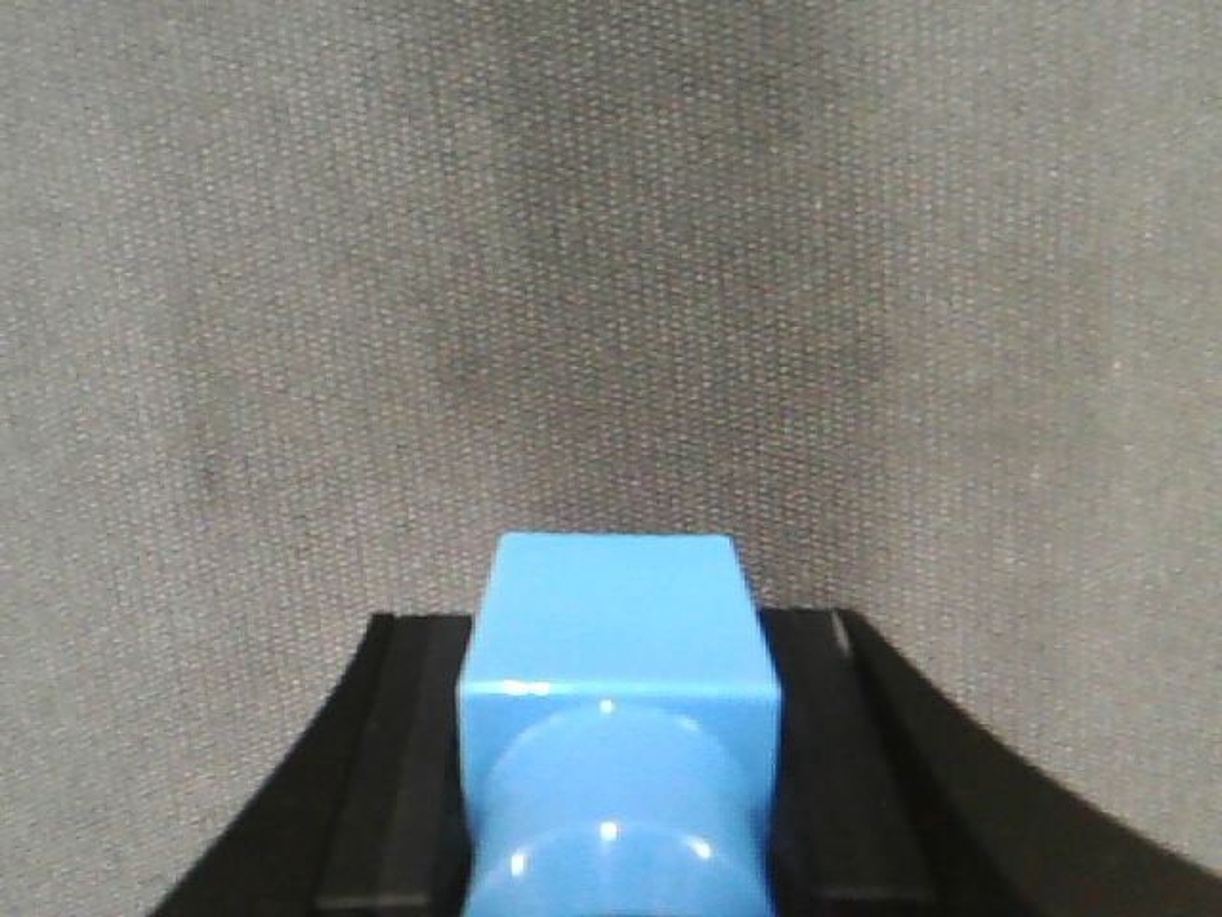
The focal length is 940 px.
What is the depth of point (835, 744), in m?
0.090
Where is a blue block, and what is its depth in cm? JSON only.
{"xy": [621, 692], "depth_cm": 8.4}
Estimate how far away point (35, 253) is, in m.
0.169
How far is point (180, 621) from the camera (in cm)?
18.3
